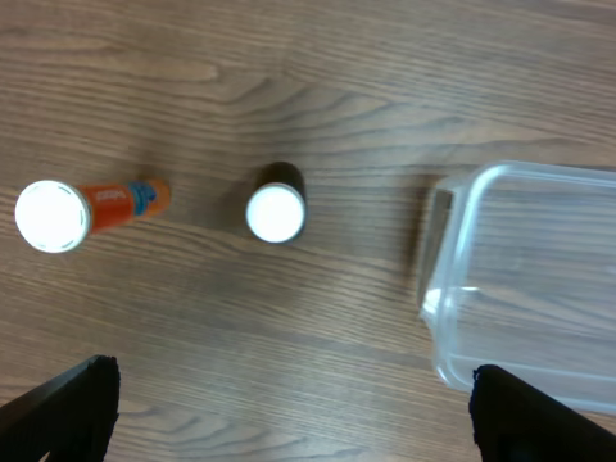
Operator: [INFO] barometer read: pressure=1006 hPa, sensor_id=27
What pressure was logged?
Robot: 1006 hPa
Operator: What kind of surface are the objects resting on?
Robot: They are on a brown surface with a wood grain pattern.
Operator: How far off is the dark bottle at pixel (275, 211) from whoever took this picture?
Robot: Around 21.2 cm
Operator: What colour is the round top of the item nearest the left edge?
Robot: Its round top is white.
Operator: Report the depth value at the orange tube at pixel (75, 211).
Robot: Around 18.9 cm
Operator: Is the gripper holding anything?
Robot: No, the gripper does not appear to be holding anything.
